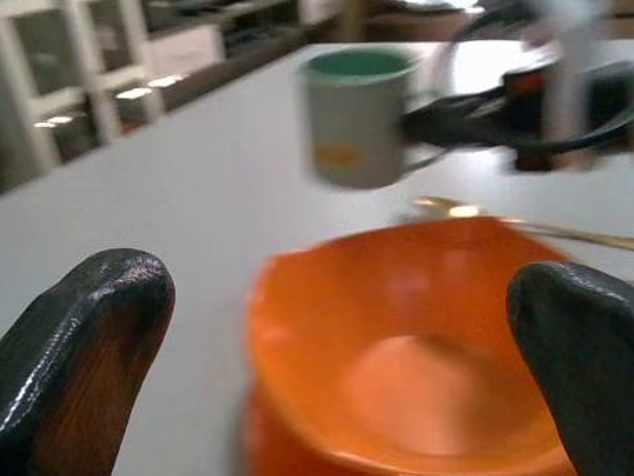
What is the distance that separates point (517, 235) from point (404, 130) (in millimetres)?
94

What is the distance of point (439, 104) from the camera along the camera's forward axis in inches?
12.79

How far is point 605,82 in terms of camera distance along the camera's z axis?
27.9 centimetres

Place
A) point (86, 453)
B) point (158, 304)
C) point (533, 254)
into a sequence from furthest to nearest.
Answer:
1. point (533, 254)
2. point (158, 304)
3. point (86, 453)

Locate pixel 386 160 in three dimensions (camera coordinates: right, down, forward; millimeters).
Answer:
(44, -50, 362)

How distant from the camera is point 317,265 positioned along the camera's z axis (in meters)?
0.320

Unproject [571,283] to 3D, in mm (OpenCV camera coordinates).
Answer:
(39, 7, 87)

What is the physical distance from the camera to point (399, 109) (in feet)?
1.138

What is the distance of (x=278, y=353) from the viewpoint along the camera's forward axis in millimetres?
269

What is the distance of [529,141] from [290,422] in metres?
0.187

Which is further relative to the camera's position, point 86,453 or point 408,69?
point 408,69

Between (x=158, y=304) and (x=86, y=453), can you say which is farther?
(x=158, y=304)

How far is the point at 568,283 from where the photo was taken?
0.087 m

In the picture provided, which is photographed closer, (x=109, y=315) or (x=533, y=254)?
(x=109, y=315)

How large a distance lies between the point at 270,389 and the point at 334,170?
0.574 ft

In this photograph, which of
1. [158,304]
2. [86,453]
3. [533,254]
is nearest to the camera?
[86,453]

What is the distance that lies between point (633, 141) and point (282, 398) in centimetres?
21.0

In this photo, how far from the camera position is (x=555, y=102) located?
0.286 m

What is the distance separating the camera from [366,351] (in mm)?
319

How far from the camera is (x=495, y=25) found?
0.303 meters

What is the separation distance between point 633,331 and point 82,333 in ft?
0.230

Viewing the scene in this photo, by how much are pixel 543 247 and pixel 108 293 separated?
0.938 ft

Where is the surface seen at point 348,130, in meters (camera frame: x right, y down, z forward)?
(0.019, -0.067, 0.351)
